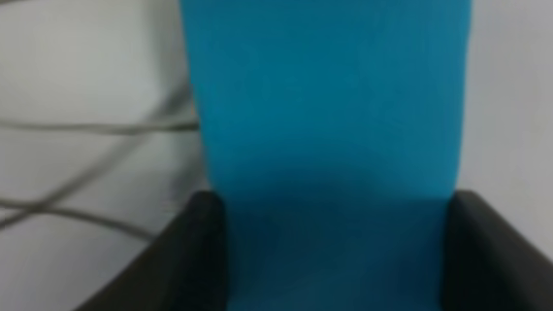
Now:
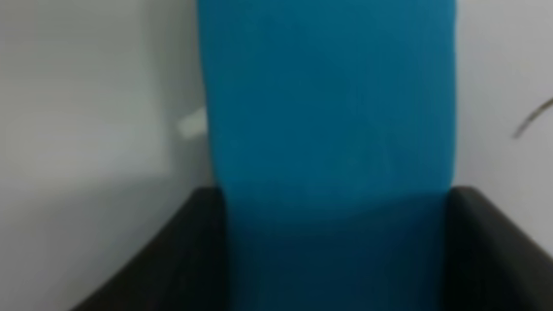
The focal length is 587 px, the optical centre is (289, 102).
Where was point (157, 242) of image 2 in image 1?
on the gripper
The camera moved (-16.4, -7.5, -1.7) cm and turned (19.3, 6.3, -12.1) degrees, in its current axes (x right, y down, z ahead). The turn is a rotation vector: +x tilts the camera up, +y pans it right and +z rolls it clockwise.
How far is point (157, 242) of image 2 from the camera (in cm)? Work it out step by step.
In image 1: it moves with the camera, so can't triangulate
Depth ≈ 9.9 cm
